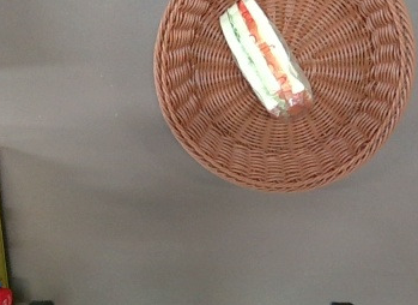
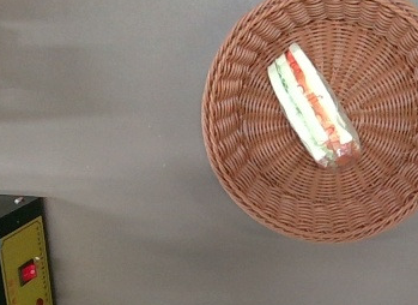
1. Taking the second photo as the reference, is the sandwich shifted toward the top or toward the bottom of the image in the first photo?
toward the top
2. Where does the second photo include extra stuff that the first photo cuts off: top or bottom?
top
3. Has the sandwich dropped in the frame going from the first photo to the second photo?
yes
